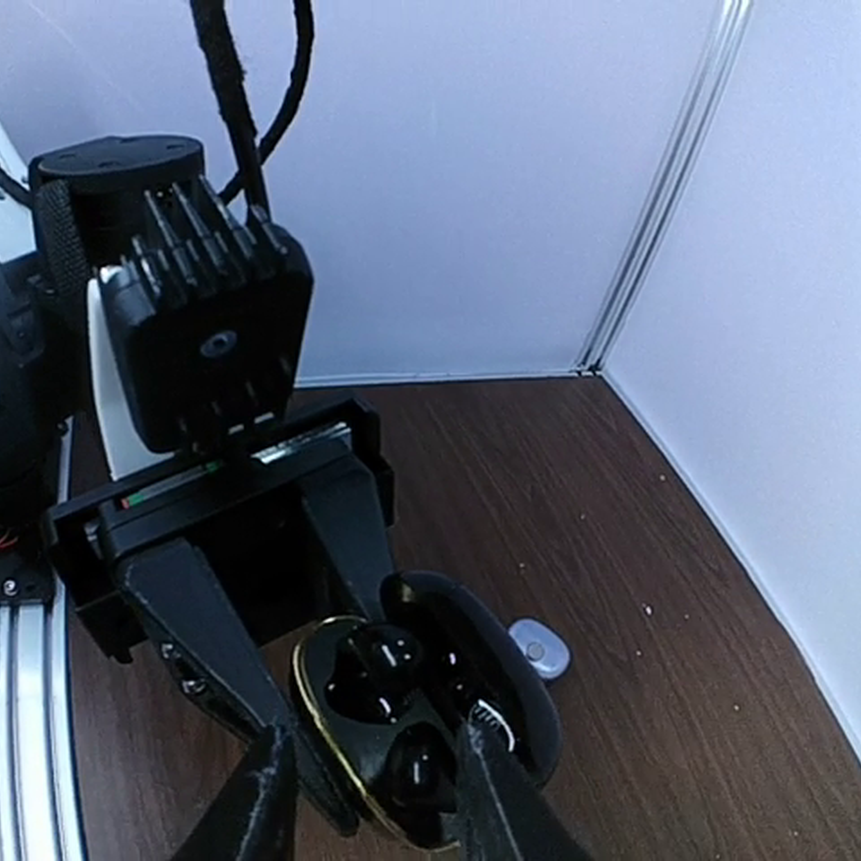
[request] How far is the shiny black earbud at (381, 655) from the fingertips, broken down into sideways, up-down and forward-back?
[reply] 0.001 m to the right, then 0.004 m up, then 0.020 m forward
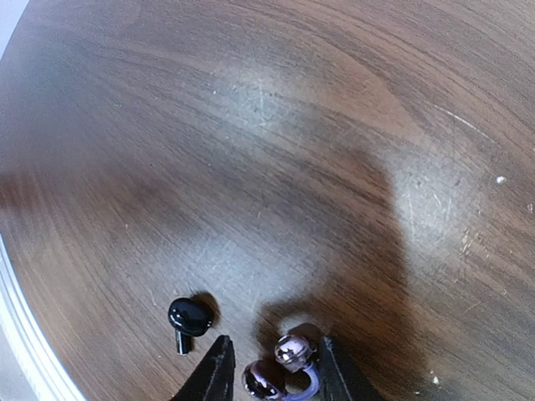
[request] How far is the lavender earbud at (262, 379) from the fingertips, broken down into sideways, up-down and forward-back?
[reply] 0.005 m to the left, then 0.013 m down, then 0.005 m back
